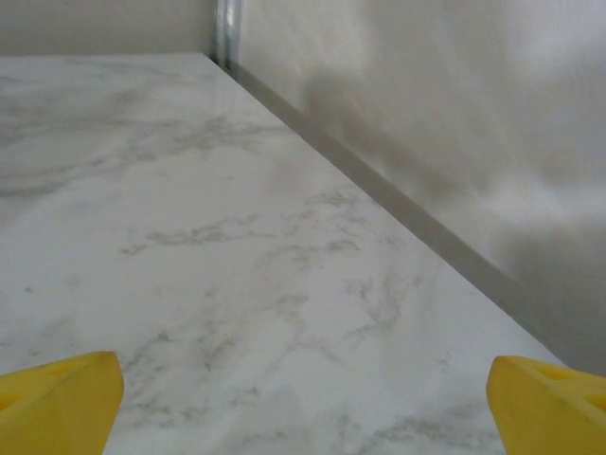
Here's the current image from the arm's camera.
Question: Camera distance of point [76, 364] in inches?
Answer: 3.2 in.

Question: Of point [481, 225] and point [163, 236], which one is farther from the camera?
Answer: Point [481, 225].

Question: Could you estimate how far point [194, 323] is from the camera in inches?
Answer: 8.0 in.

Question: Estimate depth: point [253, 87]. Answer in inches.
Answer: 21.5 in.

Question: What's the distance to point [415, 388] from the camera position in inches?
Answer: 7.9 in.

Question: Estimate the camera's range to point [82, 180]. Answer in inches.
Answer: 10.8 in.

